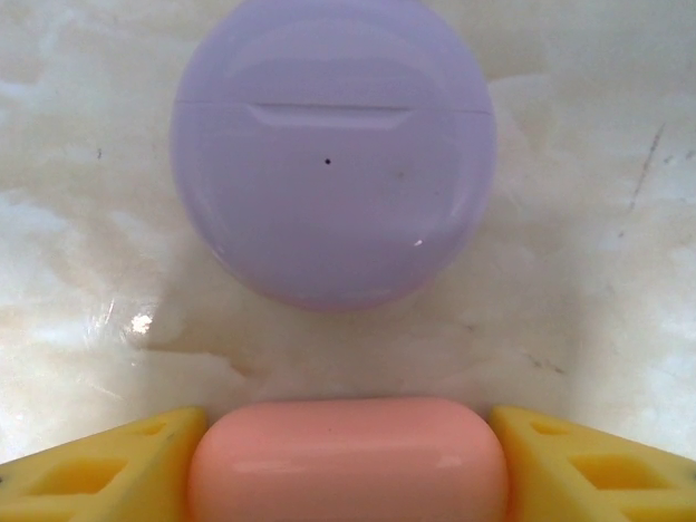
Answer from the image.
the spot at 85,30 camera depth: 74 mm
Distance (the spot at 202,389, the spot at 295,508): 32 mm
distance from the spot at 376,309 to the spot at 85,30: 71 mm
the spot at 303,286 camera distance: 68 mm
